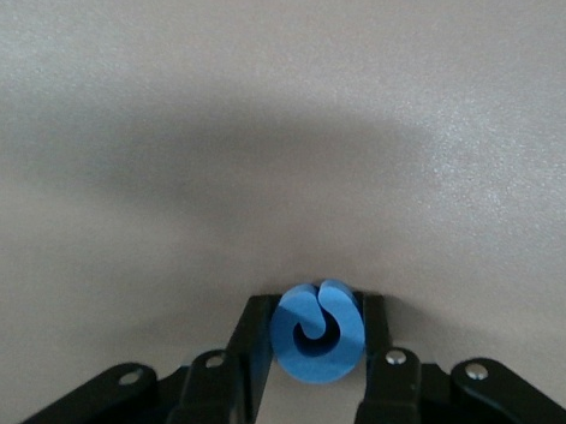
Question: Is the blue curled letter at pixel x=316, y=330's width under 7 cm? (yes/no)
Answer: yes

